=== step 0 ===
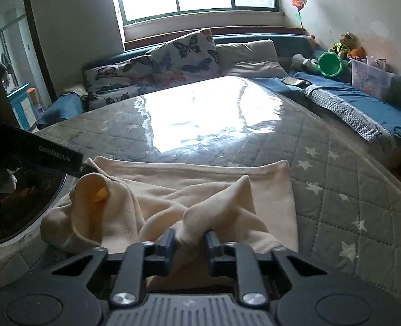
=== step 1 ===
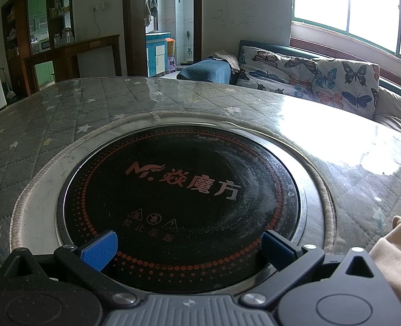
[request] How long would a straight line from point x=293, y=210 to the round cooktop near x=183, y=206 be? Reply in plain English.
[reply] Best guess: 9.6 cm.
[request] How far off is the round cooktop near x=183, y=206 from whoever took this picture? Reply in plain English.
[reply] The round cooktop near x=183, y=206 sits about 18.2 cm away.
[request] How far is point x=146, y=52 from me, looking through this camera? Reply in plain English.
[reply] 229.9 cm.
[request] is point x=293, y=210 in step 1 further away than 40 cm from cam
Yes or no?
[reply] No
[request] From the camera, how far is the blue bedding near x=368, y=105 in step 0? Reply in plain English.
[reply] Roughly 117.1 cm.
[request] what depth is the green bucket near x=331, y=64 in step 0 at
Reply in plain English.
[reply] The depth is 162.9 cm.
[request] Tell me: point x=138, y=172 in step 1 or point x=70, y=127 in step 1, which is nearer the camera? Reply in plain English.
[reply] The closer one is point x=138, y=172 in step 1.
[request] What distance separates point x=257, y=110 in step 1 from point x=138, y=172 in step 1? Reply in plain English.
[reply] 23.4 cm
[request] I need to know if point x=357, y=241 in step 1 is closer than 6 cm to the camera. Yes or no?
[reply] No
